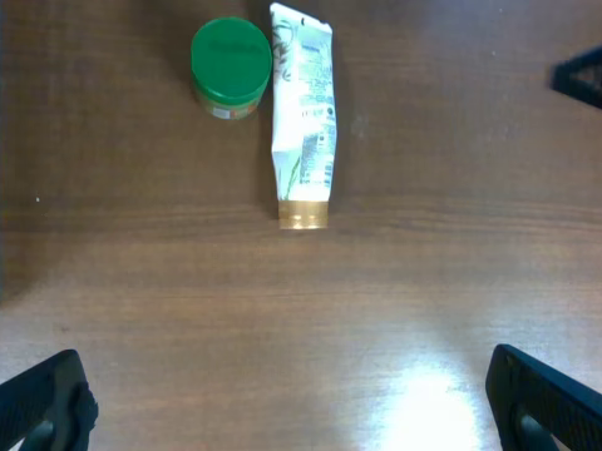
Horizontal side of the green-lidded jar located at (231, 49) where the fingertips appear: right
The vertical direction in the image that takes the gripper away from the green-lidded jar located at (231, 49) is down.
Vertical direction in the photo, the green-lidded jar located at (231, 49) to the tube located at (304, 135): down.
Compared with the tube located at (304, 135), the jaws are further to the left in the image.
